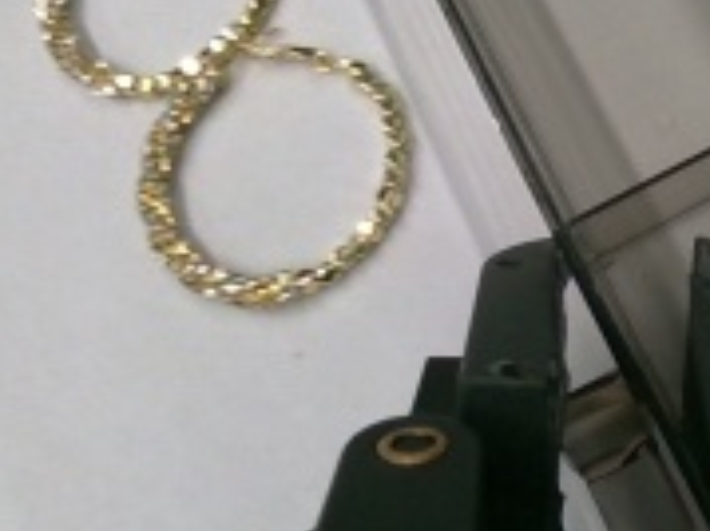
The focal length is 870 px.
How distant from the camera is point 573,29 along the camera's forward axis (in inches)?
5.03

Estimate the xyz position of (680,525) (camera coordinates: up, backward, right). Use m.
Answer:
(-0.029, -0.090, 0.035)

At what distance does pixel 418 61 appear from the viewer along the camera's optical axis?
136mm

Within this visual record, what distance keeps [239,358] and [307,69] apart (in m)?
0.047

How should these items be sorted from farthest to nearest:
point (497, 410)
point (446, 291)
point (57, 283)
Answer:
point (57, 283), point (446, 291), point (497, 410)

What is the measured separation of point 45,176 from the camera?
155 mm

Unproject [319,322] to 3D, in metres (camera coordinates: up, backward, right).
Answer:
(-0.008, -0.131, -0.005)

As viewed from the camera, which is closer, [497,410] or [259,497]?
[497,410]

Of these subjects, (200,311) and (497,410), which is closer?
(497,410)

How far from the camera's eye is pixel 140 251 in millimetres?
145

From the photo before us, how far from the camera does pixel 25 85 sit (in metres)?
0.162

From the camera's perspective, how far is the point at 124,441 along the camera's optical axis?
137mm

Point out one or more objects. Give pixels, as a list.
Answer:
- hoops [212,69]

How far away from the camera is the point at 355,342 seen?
128 millimetres

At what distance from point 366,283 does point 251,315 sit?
1.8 cm

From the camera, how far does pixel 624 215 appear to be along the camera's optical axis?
108 millimetres

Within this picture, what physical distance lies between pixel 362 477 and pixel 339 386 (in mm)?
65

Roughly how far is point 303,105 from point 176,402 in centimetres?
4.9
